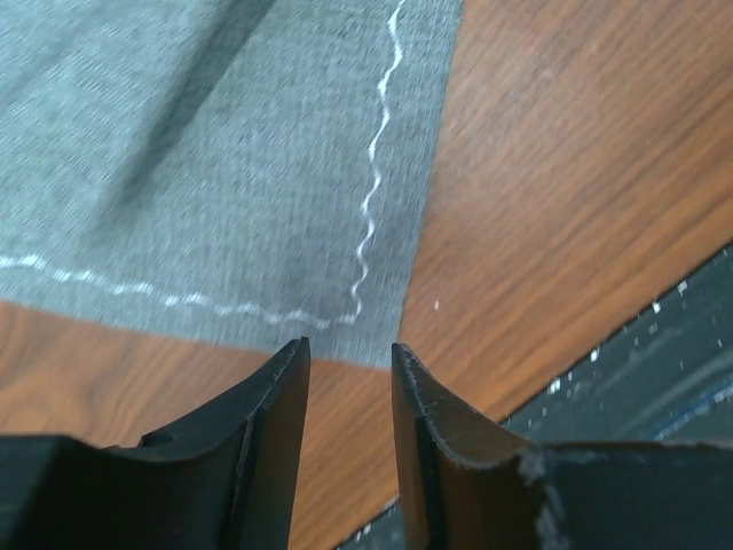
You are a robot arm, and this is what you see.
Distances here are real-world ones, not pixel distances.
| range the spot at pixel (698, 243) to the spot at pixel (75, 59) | 0.258 m |
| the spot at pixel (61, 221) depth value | 0.183 m |
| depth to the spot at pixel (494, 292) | 0.198 m |
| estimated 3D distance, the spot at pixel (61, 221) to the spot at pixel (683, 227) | 0.261 m |
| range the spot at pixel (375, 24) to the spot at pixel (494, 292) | 0.117 m |
